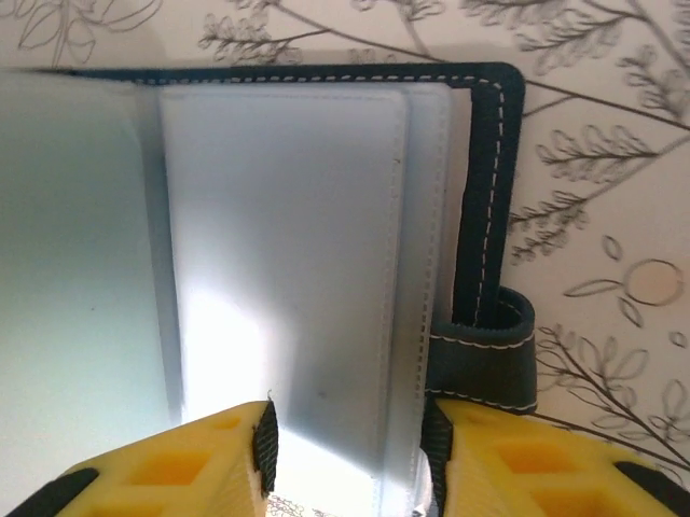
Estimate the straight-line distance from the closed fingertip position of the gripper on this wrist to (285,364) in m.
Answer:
0.019

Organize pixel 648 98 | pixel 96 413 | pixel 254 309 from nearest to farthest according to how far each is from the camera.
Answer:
pixel 648 98
pixel 254 309
pixel 96 413

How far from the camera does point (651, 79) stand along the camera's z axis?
69 mm

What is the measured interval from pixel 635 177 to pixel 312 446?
8.8cm

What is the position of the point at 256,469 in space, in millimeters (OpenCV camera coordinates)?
(-16, 37, 74)

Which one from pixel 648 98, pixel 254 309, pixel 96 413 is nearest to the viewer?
pixel 648 98

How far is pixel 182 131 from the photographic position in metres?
0.091

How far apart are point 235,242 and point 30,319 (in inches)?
2.81

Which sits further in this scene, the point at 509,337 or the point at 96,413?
the point at 96,413

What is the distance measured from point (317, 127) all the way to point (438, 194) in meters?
0.026

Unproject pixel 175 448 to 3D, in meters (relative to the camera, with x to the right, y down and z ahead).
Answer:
(-0.029, 0.032, 0.070)

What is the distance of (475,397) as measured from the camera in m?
0.083

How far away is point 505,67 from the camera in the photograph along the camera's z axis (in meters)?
0.075

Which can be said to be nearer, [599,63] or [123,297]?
[599,63]

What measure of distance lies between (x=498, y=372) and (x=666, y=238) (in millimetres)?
38

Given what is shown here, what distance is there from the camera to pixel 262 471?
0.079 m

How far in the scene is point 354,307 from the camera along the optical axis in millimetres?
84

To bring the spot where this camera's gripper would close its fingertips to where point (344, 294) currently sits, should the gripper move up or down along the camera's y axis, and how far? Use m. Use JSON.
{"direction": "up", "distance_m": 0.028}

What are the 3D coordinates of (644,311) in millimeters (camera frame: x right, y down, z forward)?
(55, 10, 78)

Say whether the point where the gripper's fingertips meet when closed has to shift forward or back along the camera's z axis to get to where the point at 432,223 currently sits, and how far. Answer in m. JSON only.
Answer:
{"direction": "back", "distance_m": 0.018}

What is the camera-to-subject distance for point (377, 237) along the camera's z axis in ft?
0.259

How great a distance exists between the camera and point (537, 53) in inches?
2.89

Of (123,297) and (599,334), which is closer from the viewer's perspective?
(599,334)

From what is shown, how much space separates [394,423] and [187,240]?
62mm

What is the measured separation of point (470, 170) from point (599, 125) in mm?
23

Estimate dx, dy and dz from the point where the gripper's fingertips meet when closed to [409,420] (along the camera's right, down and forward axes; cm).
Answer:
(1.2, -0.1, -0.5)

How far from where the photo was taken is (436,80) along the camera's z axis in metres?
0.078
